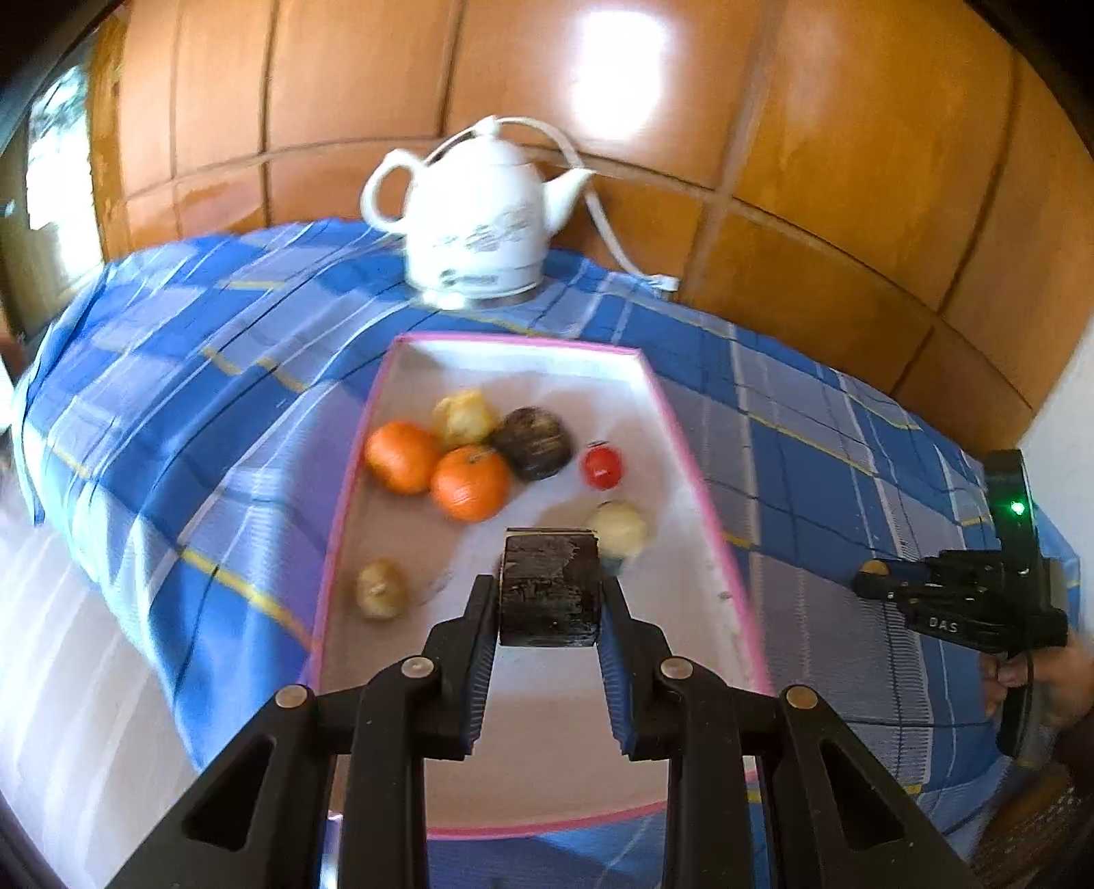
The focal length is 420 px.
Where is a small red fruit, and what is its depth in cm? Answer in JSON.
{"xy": [603, 467], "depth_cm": 23.9}
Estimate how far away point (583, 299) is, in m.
0.453
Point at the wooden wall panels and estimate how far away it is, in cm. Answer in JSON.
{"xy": [820, 171], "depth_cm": 33.4}
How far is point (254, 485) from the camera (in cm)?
20.4
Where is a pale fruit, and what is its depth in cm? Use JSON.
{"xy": [618, 528], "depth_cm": 20.4}
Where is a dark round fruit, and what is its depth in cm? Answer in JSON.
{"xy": [533, 443], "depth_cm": 23.9}
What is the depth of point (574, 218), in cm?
49.2
